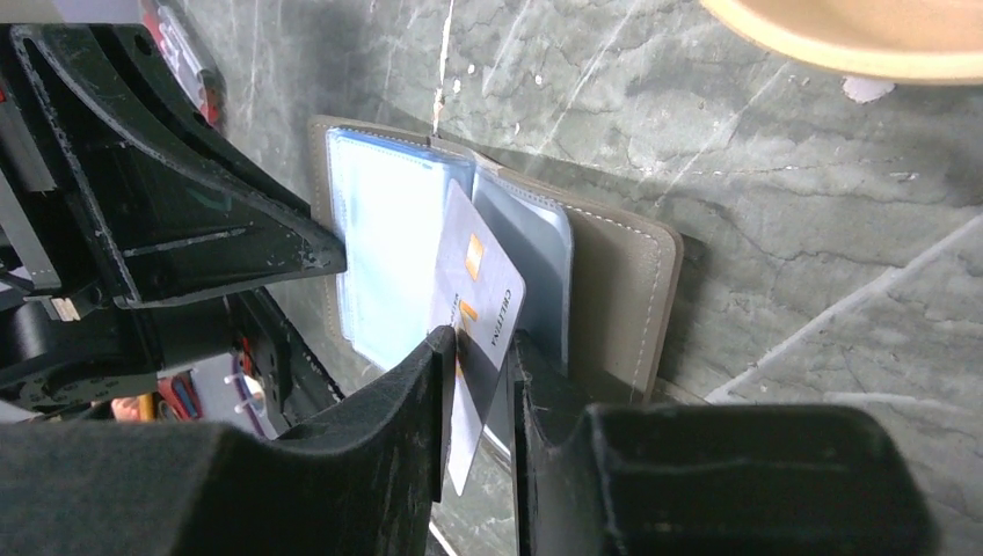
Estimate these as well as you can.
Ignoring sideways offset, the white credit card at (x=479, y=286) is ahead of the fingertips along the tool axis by 0.6 cm.
